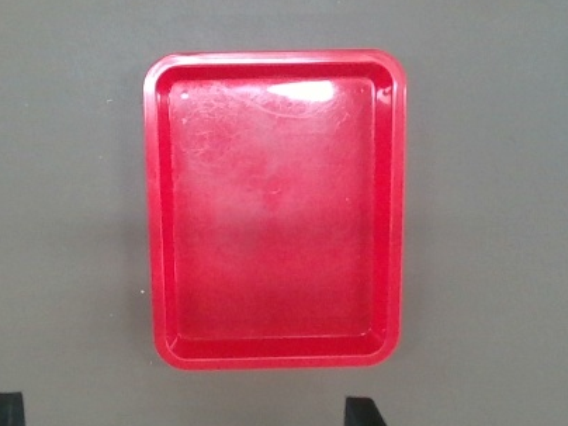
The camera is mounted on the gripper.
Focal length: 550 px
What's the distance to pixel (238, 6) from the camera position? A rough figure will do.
Around 22 in.

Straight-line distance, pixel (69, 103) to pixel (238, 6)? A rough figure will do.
Around 8 in.

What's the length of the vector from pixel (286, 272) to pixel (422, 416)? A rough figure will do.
Around 9 in.

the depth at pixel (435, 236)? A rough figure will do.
Around 24 in.

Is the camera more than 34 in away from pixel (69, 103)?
No.

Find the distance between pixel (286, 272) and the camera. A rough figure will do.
Around 24 in.

